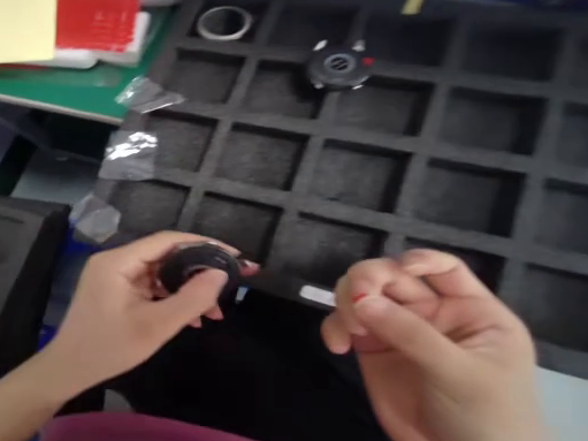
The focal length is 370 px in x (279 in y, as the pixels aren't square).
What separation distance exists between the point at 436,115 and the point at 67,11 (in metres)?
0.313

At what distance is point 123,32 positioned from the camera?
0.869ft

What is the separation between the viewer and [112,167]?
0.242 metres

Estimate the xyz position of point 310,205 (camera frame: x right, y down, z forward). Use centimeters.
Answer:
(1.0, -1.4, 28.3)

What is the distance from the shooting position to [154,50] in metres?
0.273

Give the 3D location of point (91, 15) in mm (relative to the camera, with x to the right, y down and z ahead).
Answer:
(-159, -234, 255)

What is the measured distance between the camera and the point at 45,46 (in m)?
0.247

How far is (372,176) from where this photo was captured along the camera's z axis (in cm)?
31.2

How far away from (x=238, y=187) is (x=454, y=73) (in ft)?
0.601

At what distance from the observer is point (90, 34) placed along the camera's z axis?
25.6 cm

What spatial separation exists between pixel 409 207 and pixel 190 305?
178mm

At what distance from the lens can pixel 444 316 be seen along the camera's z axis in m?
0.226

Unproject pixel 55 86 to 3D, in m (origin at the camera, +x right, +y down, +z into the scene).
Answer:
(-0.219, -0.172, 0.291)

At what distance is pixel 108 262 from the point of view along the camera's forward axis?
185mm

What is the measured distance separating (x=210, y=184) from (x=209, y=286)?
0.105 metres

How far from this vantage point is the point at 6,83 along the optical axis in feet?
0.890
